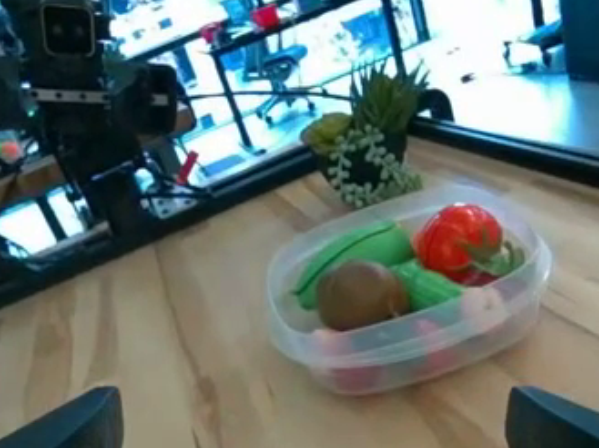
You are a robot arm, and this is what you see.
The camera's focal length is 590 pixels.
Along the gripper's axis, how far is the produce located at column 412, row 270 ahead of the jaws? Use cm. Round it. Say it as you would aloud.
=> twenty-seven centimetres
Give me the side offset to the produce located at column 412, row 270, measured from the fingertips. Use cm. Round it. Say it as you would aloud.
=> right eight centimetres
